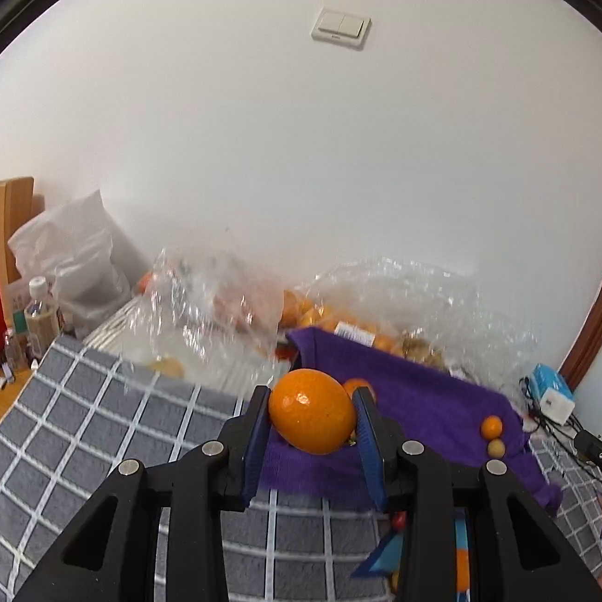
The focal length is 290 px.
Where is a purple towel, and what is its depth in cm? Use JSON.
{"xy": [441, 410], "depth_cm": 33.8}
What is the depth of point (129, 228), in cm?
45.1
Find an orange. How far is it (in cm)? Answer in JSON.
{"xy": [312, 412], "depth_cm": 9.8}
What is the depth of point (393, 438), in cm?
8.2
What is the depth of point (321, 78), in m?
0.33
